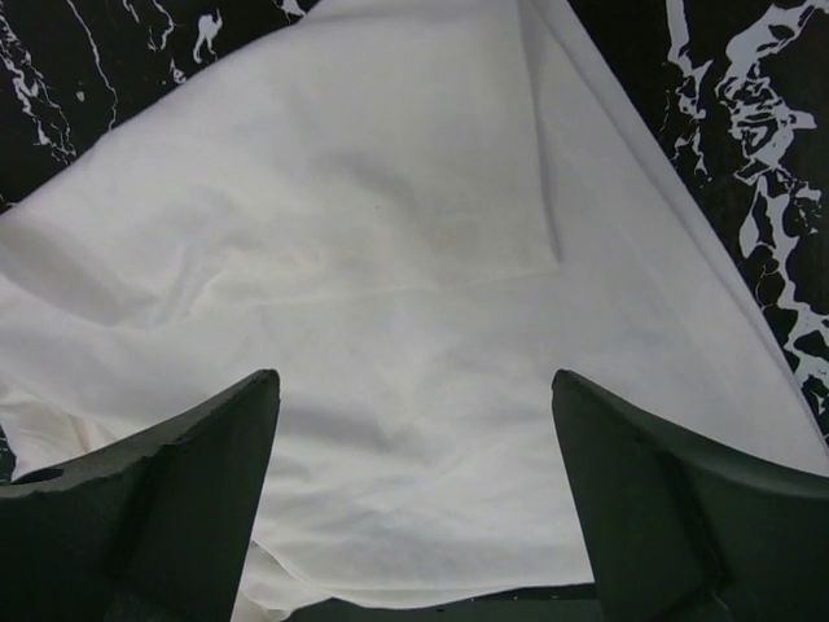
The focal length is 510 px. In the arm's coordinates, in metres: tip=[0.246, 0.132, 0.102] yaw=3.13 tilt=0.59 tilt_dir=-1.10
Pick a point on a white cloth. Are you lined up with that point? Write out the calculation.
White cloth: pixel (338, 213)
Going straight down, the gripper lands at: (474, 293)
Error right in the picture ≈ -0.063 m
Error up in the picture ≈ 0.033 m
Picture right, in the arm's axes = (cos(yaw), sin(yaw)) = (cos(3.13), sin(3.13)) = (-1.000, 0.012)
Picture up, in the arm's axes = (-sin(yaw), cos(yaw)) = (-0.012, -1.000)
Move = error right × picture right + error up × picture up = -0.063 × (-1.000, 0.012) + 0.033 × (-0.012, -1.000) = (0.063, -0.034) m
Target = tip + move = (0.246, 0.132) + (0.063, -0.034) = (0.309, 0.098) m
Distance to move = √(0.063² + (-0.034)²) = 0.072 m
Lined up (within 0.02 m)? 0.072 ≥ 0.02, so no
